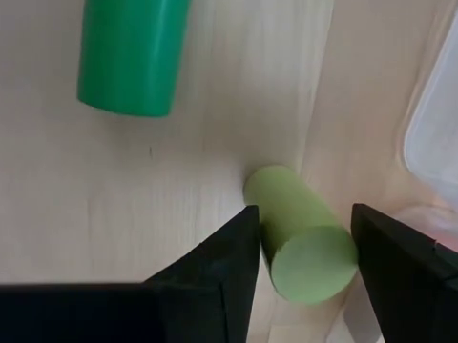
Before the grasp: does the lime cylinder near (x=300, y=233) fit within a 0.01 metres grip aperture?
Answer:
no
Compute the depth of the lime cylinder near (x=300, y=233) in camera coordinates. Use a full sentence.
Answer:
Judging by eye, the lime cylinder near (x=300, y=233) is 0.09 metres from the camera.
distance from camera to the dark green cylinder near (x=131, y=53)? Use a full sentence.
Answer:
The z-distance from the camera to the dark green cylinder near (x=131, y=53) is 0.09 metres.
